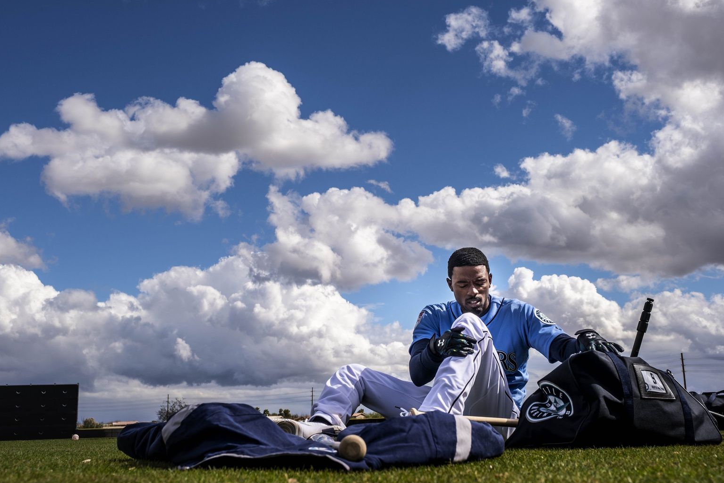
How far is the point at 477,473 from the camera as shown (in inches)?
94.4

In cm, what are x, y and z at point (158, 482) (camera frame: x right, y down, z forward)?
(-75, 89, 216)

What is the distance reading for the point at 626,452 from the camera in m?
3.28

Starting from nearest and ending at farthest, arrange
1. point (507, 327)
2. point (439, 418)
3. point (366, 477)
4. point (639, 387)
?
point (366, 477)
point (439, 418)
point (639, 387)
point (507, 327)

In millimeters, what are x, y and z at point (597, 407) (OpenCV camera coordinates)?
(1479, 1044, 3671)

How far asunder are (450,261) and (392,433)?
2.70m

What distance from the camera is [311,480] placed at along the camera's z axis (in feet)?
7.06

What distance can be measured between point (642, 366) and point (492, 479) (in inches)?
85.7

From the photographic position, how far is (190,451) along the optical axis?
8.79ft

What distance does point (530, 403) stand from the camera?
159 inches

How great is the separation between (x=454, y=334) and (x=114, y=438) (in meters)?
12.1

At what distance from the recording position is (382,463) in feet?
8.13

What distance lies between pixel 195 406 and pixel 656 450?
8.71 ft

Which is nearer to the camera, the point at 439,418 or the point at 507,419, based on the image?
the point at 439,418

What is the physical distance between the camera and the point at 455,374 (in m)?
3.43

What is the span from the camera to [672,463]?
272 centimetres

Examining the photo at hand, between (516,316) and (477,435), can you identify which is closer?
(477,435)

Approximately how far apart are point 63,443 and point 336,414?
893cm

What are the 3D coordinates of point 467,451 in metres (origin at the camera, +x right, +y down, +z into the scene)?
(0.49, 0.97, 2.71)

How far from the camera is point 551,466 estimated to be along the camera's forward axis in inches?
105

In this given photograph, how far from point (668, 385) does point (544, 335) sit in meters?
0.88

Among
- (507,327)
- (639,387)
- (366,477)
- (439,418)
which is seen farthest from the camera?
(507,327)

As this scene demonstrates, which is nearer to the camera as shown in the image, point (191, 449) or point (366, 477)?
point (366, 477)
